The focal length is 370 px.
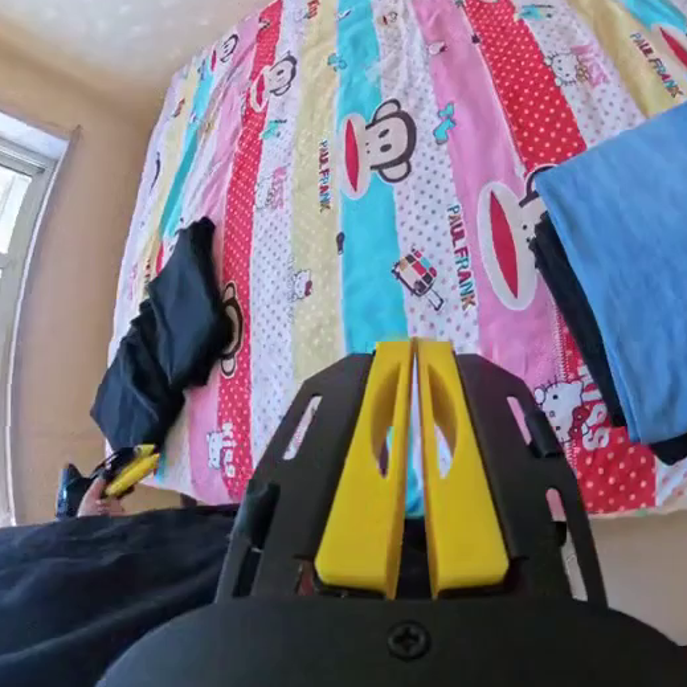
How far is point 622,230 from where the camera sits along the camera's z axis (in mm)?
348

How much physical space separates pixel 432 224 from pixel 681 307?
48.0cm

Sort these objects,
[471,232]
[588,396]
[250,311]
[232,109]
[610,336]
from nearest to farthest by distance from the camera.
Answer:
1. [610,336]
2. [588,396]
3. [471,232]
4. [250,311]
5. [232,109]

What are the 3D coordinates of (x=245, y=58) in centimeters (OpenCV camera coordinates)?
(-45.4, -118.4, 128.8)

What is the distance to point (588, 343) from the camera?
409mm

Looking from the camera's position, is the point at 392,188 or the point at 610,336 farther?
the point at 392,188

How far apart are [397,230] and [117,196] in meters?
2.007

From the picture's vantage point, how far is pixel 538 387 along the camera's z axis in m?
0.511

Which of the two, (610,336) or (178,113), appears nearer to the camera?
(610,336)

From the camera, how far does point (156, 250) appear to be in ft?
4.206

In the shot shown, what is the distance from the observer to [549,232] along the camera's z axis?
474mm

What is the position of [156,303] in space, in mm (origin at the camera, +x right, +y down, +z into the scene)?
(-610, -129, 1138)

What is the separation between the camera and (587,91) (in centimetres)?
51.5

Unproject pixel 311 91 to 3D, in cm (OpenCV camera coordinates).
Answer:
(-11.8, -74.4, 96.8)

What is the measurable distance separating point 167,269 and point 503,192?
3.330ft

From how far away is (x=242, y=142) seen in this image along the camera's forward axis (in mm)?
1119

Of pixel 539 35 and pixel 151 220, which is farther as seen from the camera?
pixel 151 220

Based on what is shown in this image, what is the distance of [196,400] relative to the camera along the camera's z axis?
0.987 m

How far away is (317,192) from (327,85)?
387 millimetres

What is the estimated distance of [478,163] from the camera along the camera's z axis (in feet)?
2.096

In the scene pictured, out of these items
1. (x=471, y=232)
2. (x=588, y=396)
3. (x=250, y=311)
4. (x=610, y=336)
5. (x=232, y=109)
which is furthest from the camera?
(x=232, y=109)

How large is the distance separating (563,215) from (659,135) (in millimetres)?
180

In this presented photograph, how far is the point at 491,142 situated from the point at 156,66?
2116 millimetres
